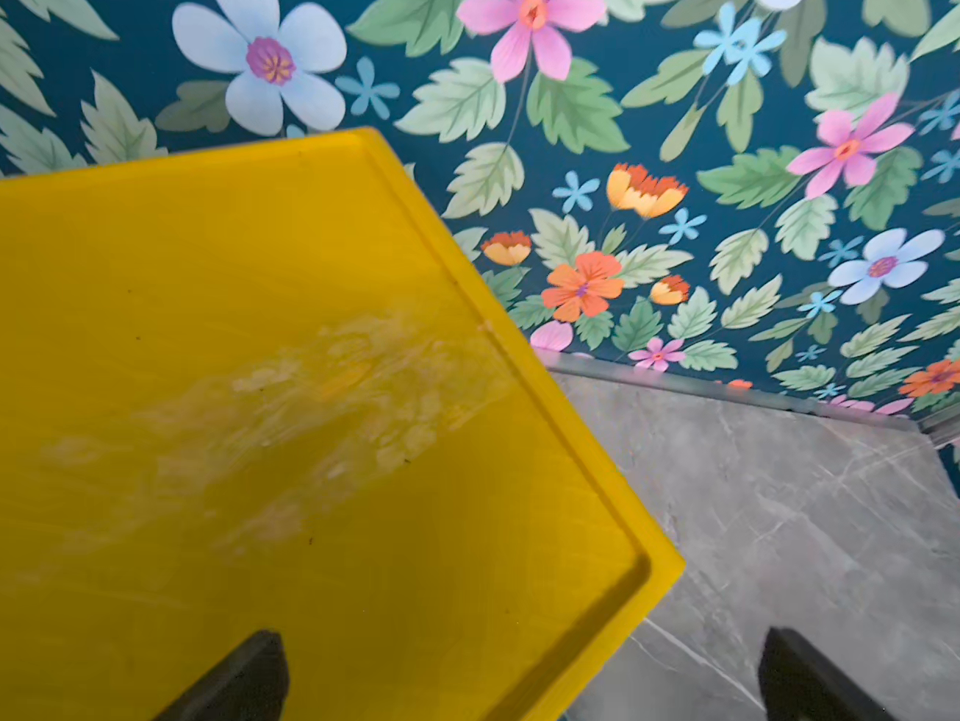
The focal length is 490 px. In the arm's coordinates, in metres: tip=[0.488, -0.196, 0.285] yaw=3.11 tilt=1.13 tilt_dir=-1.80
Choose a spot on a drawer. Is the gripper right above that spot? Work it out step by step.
Drawer: pixel (80, 298)
Spot straight below the gripper: (470, 680)
Gap right in the picture ≈ -0.122 m
Gap up in the picture ≈ 0.085 m
Picture right, in the arm's axes = (cos(yaw), sin(yaw)) = (cos(3.11), sin(3.11)) = (-1.000, 0.032)
Picture up, in the arm's axes = (-sin(yaw), cos(yaw)) = (-0.032, -1.000)
Move = gap right × picture right + gap up × picture up = -0.122 × (-1.000, 0.032) + 0.085 × (-0.032, -1.000) = (0.119, -0.089) m
Target = tip + move = (0.488, -0.196) + (0.119, -0.089) = (0.607, -0.285) m
Length of the move = √(0.119² + (-0.089)²) = 0.149 m
Lined up (within 0.02 m)? 0.149 ≥ 0.02, so no
